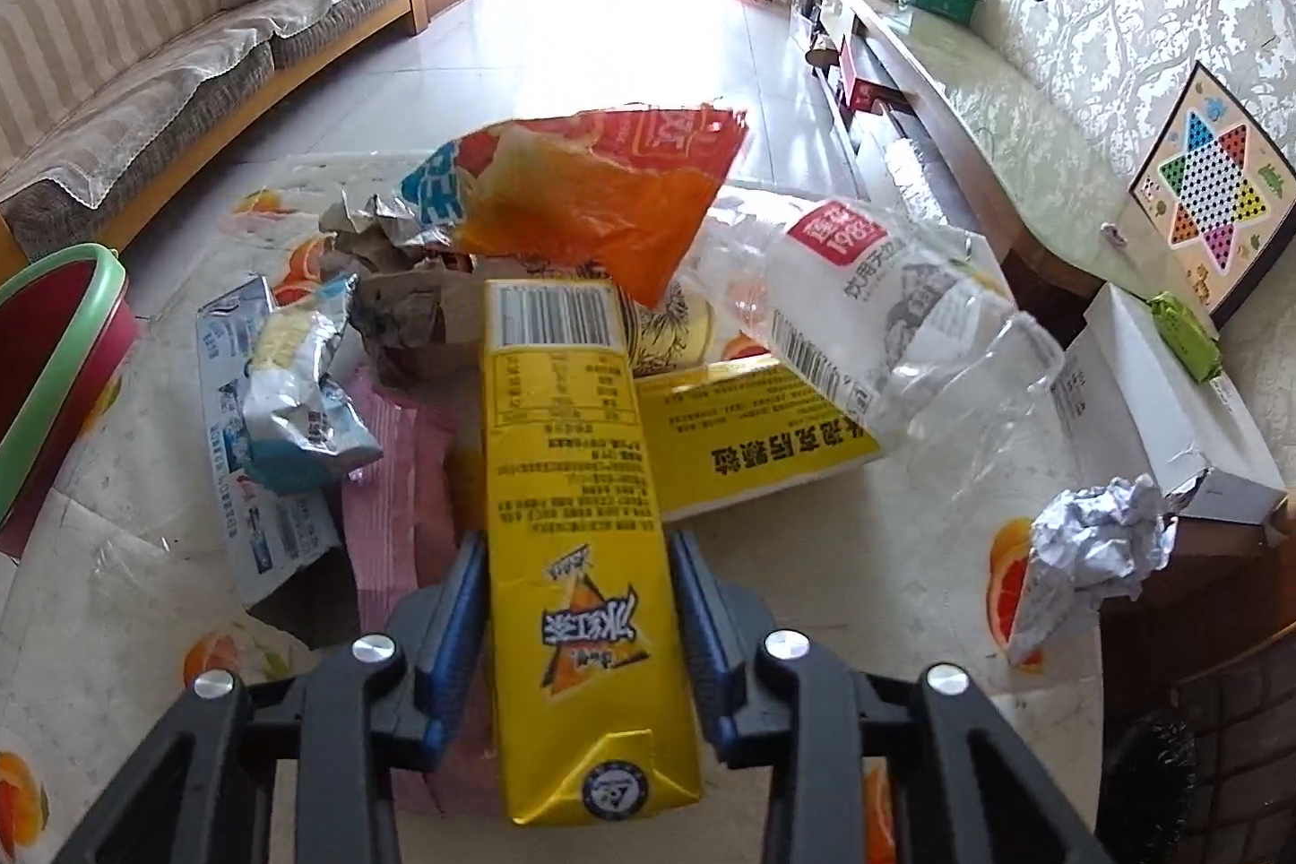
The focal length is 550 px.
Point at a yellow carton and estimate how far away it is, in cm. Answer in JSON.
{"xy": [591, 688], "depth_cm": 8.8}
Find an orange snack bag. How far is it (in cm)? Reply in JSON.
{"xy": [611, 186], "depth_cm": 15.6}
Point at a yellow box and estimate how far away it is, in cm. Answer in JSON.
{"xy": [736, 429], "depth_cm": 16.5}
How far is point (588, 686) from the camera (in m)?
0.089
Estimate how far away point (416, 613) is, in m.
0.090
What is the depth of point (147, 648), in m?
0.155
